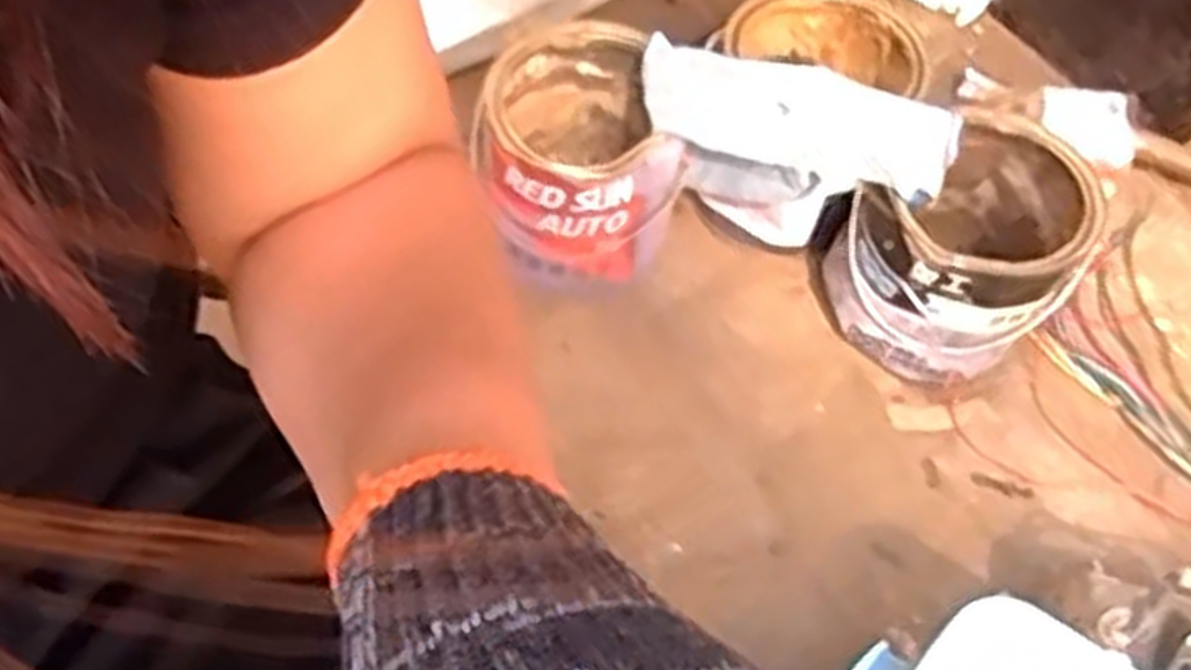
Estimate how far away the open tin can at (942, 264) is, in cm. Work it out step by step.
Edge pixels: (852, 345), (1070, 145)
Real size ≈ 22.2 cm
Apparent size = √((1070 − 852)² + (345 − 145)²) = 296 px
Focal length ≈ 1230 px
Distance = focal length × real size / apparent size = 1230 × 22.2 / 296 = 92.2 cm
